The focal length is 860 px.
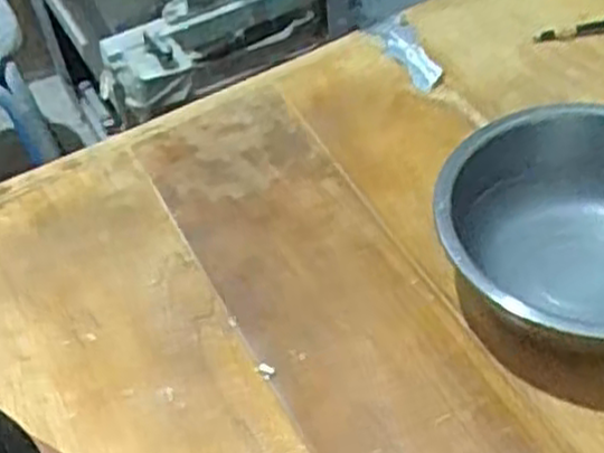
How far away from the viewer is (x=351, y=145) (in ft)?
2.481

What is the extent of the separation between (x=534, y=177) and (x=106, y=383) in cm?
35.1

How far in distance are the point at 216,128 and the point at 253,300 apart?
0.589ft

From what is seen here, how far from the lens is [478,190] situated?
25.68 inches

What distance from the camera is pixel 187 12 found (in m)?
1.245

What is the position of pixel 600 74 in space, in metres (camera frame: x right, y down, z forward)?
(0.274, -0.140, 0.794)

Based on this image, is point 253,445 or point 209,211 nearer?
point 253,445

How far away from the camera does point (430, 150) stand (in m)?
0.749

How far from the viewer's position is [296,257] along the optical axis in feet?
2.268

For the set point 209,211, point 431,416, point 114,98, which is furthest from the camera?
point 114,98

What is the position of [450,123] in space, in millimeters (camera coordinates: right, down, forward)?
(133, -92, 772)

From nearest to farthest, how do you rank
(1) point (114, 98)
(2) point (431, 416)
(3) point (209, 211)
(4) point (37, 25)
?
(2) point (431, 416)
(3) point (209, 211)
(1) point (114, 98)
(4) point (37, 25)

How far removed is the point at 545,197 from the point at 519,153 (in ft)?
0.127

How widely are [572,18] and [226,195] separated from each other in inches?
14.68

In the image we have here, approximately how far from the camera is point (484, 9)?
81.5 centimetres

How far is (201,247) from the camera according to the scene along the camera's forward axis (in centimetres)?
69.6

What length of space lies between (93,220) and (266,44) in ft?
2.370

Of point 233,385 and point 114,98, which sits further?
point 114,98

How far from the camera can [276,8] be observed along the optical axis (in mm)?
1266

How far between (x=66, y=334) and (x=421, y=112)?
36.6 cm

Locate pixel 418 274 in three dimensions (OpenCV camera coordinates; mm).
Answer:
(89, 37, 657)

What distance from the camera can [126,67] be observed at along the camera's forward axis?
122.5 centimetres

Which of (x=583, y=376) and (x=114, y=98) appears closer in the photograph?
(x=583, y=376)
